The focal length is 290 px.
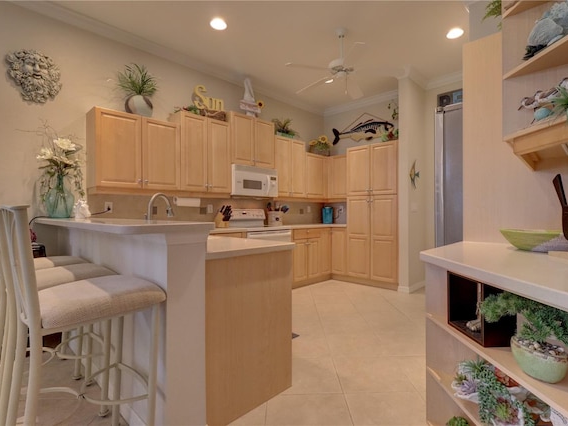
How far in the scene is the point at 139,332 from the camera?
4.73 ft

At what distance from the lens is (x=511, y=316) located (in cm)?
94

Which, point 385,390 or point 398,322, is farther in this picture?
point 398,322

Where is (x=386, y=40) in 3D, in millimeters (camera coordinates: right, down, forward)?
(1139, -1910, 3172)

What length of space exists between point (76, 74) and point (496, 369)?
384cm

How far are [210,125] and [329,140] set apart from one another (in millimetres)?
2565

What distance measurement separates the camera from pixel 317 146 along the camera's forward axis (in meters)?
5.02

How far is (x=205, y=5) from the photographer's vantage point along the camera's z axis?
8.72ft

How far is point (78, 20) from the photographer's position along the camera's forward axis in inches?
112

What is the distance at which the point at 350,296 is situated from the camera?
12.5 feet

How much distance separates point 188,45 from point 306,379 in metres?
3.53

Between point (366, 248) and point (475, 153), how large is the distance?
2713 millimetres

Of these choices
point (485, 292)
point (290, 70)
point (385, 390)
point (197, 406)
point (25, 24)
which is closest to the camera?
point (485, 292)

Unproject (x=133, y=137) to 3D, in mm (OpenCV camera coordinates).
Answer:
(-1499, -755, 2945)

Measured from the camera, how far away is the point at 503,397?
92 cm

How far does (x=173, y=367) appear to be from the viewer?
4.14 ft

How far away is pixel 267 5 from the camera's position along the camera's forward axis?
8.68ft

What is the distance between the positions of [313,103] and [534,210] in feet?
13.7

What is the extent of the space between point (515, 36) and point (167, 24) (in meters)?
2.98

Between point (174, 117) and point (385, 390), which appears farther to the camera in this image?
point (174, 117)

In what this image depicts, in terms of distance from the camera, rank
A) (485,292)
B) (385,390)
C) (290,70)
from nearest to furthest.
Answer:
(485,292)
(385,390)
(290,70)

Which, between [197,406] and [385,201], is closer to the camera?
[197,406]

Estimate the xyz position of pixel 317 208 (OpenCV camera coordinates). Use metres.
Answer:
(0.63, -0.08, 5.40)
